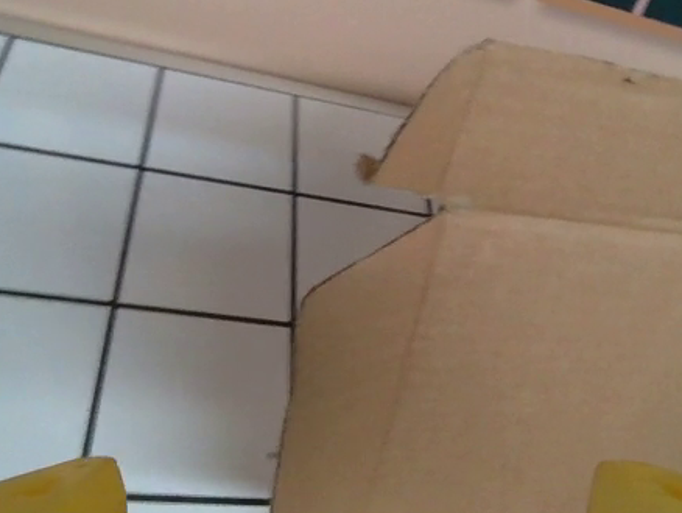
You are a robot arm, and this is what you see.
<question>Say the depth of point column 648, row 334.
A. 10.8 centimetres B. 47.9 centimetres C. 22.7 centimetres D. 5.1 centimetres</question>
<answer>C</answer>
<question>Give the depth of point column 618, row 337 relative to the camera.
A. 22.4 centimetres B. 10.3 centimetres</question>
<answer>A</answer>
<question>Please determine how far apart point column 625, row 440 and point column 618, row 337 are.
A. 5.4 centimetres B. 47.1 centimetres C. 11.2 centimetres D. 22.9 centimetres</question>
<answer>A</answer>
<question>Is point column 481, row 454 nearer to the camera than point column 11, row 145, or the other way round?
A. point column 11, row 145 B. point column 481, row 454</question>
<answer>B</answer>
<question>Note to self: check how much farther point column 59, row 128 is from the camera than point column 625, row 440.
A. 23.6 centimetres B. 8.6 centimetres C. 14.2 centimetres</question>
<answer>C</answer>
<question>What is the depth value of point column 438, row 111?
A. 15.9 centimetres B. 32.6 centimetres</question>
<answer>A</answer>
